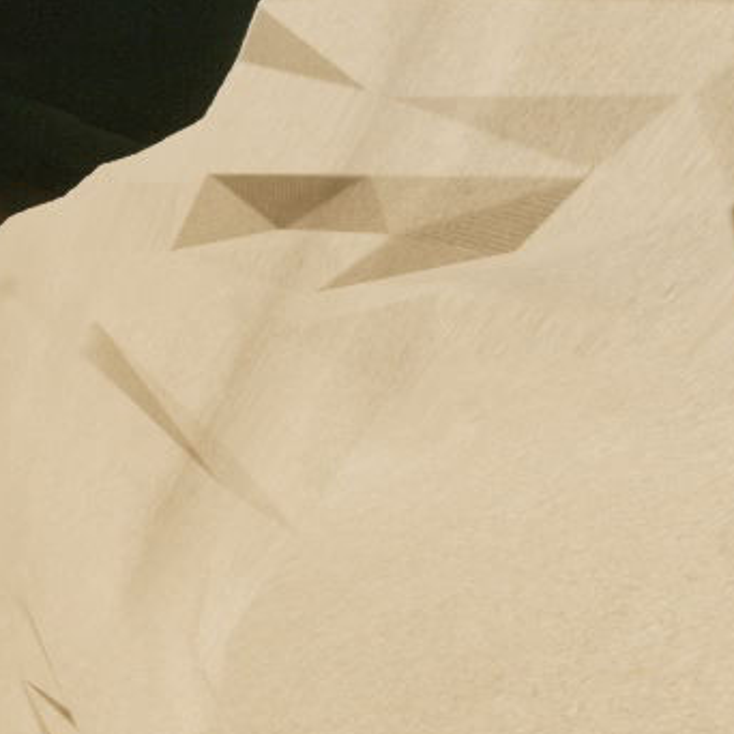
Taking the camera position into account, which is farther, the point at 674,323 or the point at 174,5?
the point at 174,5

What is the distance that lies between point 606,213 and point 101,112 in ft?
103

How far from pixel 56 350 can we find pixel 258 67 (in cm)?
306

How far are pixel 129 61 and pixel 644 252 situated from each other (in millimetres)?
32400

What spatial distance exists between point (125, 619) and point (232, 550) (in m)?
1.09

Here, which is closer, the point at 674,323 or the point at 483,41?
the point at 674,323

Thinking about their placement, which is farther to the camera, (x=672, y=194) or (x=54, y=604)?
(x=54, y=604)

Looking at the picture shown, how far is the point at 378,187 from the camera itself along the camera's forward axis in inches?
135

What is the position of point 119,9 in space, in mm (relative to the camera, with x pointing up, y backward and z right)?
(15327, -28442, -10726)

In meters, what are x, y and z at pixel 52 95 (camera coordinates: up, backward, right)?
(11.72, -28.24, -13.64)

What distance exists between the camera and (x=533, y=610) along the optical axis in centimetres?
182

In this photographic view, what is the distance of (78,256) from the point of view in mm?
5535

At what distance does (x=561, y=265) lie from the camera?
8.96 feet

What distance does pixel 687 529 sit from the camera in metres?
1.78

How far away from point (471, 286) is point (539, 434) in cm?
78

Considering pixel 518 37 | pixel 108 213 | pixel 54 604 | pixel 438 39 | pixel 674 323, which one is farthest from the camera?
pixel 108 213

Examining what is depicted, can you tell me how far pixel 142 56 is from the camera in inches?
1181

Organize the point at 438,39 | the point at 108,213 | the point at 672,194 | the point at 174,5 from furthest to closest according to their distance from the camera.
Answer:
1. the point at 174,5
2. the point at 108,213
3. the point at 438,39
4. the point at 672,194

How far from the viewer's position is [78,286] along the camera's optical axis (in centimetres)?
538

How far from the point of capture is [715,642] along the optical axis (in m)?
1.52

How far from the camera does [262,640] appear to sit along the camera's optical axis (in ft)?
8.20

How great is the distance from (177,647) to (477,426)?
261 cm

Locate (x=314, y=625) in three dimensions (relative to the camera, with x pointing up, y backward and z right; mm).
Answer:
(-888, -2346, -192)
